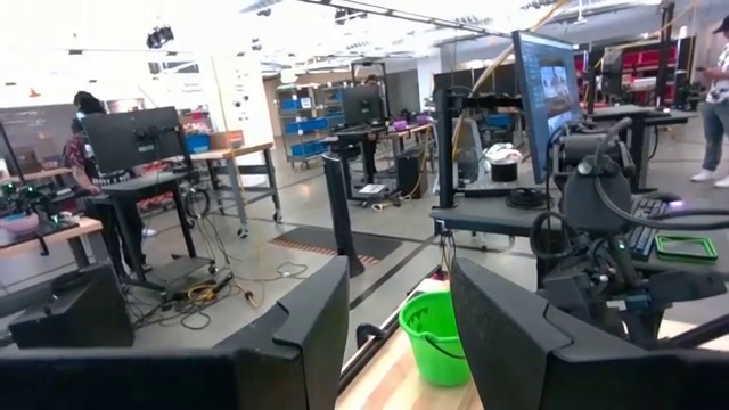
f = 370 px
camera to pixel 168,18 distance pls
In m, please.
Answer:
approximately 4.945 m
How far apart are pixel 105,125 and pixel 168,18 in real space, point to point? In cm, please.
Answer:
approximately 304.3 cm
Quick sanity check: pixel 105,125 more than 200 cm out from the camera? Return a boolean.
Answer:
true
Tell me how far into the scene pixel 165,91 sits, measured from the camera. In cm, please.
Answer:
approximately 510.6 cm
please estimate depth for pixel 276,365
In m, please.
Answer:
approximately 0.045 m
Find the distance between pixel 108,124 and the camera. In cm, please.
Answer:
approximately 275.2 cm
